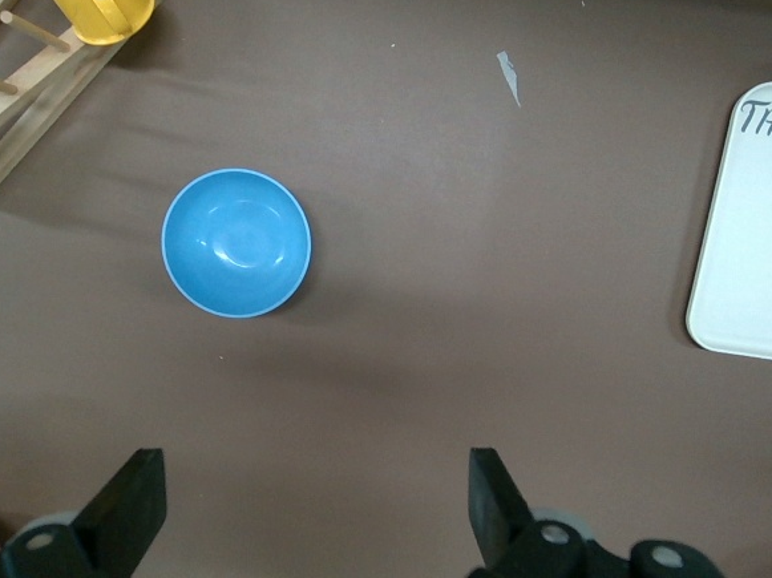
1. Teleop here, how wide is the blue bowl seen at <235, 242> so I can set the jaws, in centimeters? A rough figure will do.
14 centimeters
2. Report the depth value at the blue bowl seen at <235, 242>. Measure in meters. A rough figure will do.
0.50 meters
